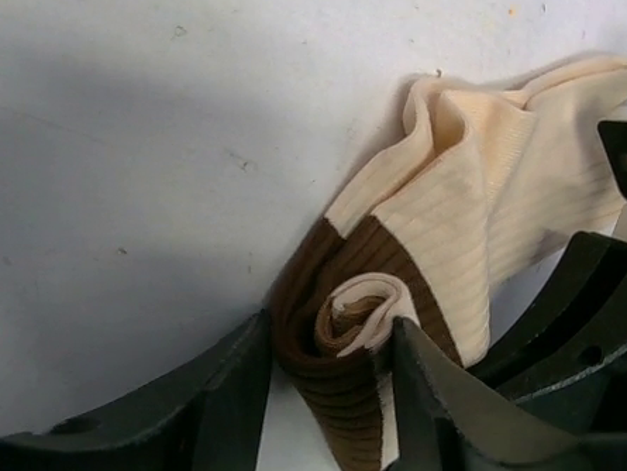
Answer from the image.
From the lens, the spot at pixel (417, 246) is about 0.16 meters away.
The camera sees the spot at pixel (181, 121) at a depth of 0.13 meters.
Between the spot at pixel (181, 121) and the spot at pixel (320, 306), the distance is 0.06 meters.
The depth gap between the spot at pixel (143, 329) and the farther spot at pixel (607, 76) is 0.10 meters.
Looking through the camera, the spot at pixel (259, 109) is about 0.14 meters away.
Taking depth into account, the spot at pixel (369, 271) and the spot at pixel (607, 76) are 0.15 meters apart.
